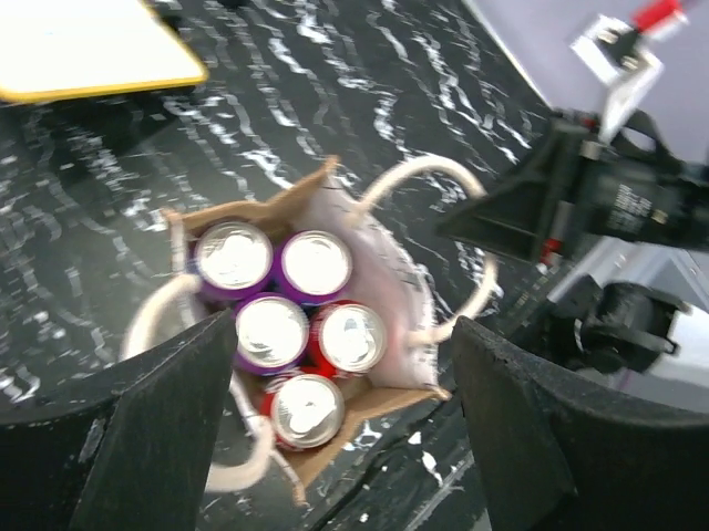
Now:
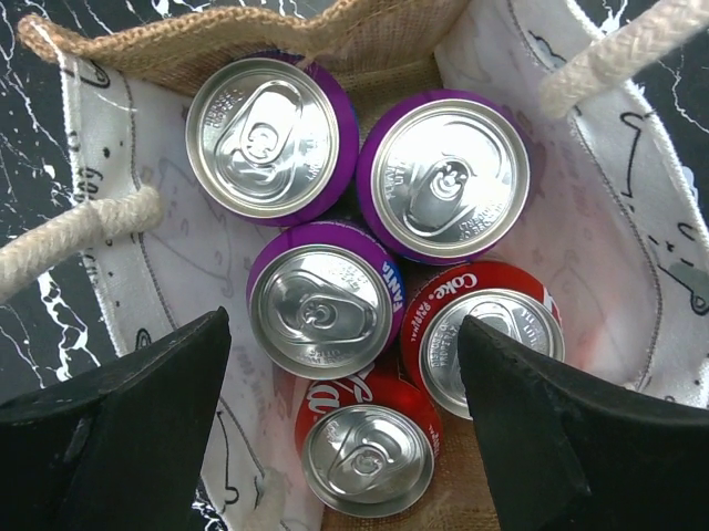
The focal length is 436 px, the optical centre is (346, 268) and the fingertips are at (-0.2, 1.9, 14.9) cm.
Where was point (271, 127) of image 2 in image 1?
[234, 251]
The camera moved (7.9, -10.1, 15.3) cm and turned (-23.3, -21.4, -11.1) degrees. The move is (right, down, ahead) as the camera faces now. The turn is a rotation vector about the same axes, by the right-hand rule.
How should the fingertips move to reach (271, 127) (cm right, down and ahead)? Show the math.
Match in image 1: (234, 251)
Lens distortion: small
With the camera's turn undone = (234, 251) rotated by (23.3, 21.4, 11.1) degrees = (422, 54)
Disparity in x = 422 - 271 = 151 px
Pixels from centre = 422 - 346 = 76 px
Depth = (focal length × move right - pixels from centre × move ahead) / disparity = (436 × 7.9 - 76 × 15.3) / 151 = (3444.4 - 1162.8) / 151 = 2281.6 / 151 = 15.1 cm
Right of the camera = (x - centre x) × depth / focal length = (271 - 346) × 15.1 / 436 = -2.6 cm
Down from the camera = (y - centre y) × depth / focal length = (127 - 268) × 15.1 / 436 = -4.9 cm
Offset = (right, down, depth) - fingertips = (-2.6, -4.9, 15.1) - (-0.2, 1.9, 14.9) = (-2.4, -6.8, 0.2) cm
Between the fingers? no
